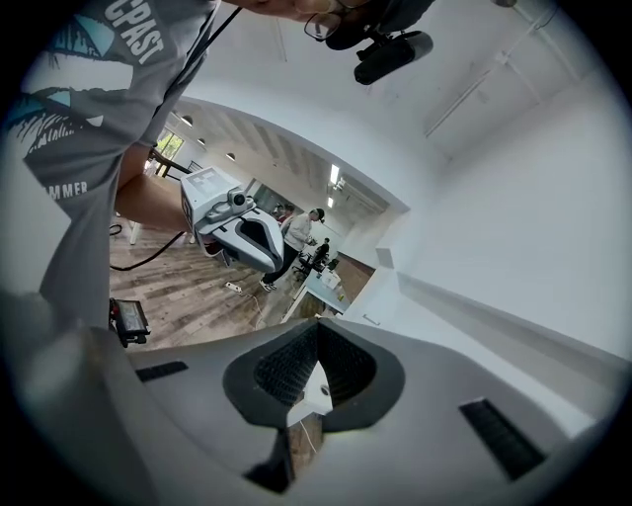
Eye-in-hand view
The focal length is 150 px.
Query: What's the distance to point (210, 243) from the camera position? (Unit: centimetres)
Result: About 20.7 centimetres from the camera.
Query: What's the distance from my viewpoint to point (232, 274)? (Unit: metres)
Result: 2.347 metres, roughly.
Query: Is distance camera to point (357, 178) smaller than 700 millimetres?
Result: nope
